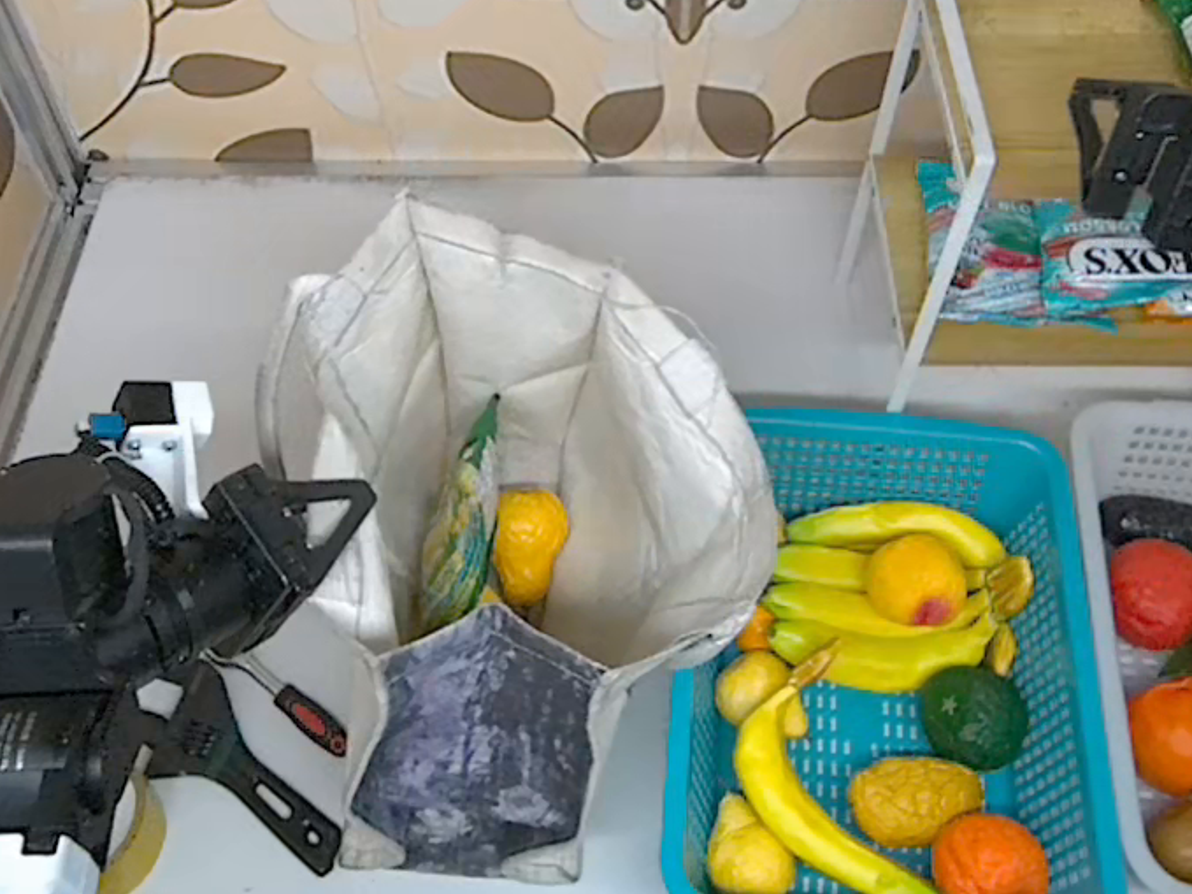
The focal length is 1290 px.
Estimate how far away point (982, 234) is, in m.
0.92
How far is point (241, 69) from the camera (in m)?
1.18
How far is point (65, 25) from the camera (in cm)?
114.6
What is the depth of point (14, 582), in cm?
54.3
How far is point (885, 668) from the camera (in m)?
0.88
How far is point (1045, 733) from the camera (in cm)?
83.4
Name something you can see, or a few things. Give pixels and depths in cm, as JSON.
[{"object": "red handled small screwdriver", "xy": [294, 705], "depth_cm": 89.2}, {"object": "green avocado", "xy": [975, 715], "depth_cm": 83.1}]
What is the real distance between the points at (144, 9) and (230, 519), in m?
0.65
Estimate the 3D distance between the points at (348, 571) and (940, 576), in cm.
39.9
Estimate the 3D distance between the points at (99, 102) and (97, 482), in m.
0.75
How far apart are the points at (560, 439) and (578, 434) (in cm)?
1.7
